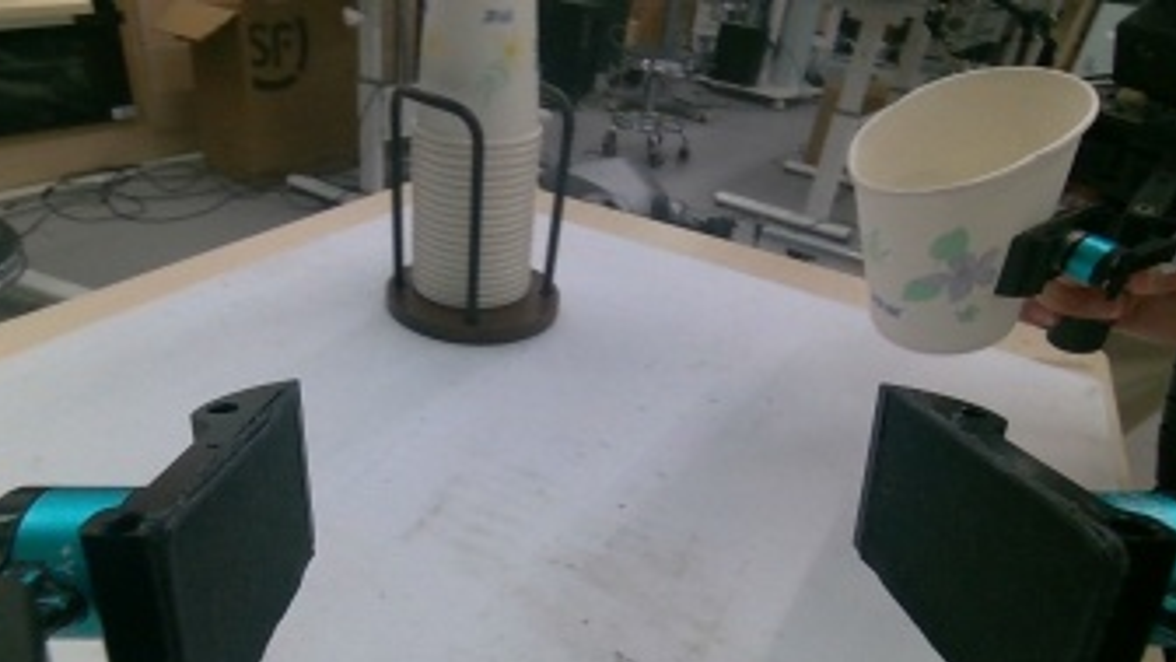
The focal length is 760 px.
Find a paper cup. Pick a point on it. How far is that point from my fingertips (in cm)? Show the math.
Where the fingertips would meet: pixel (583, 470), depth ≈ 11.4 cm
Paper cup: pixel (964, 152), depth ≈ 28.1 cm
Forward = object depth - fingertip depth = 28.1 - 11.4 = 16.7 cm
Right of the fingertips ≈ 15.7 cm
Down from the fingertips ≈ -10.7 cm
Straight-line distance = √(forward² + right² + down²) = √(16.7² + 15.7² + (-10.7)²) = 25.3 cm
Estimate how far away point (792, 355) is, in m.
0.47
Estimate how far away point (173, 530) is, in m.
0.07
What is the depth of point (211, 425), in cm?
8.9
